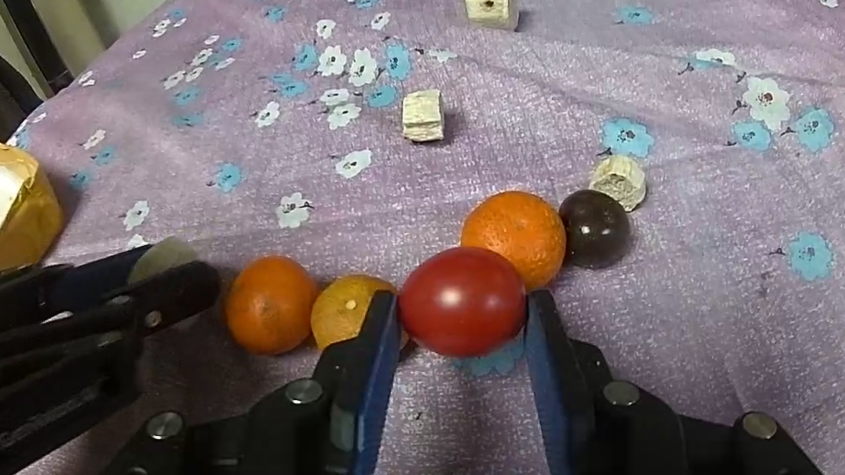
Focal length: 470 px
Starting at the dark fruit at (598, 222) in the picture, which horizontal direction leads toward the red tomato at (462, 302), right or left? left
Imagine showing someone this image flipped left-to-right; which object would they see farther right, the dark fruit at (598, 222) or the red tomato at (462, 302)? the red tomato
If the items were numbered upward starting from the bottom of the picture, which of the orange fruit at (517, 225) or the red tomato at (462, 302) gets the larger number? the orange fruit
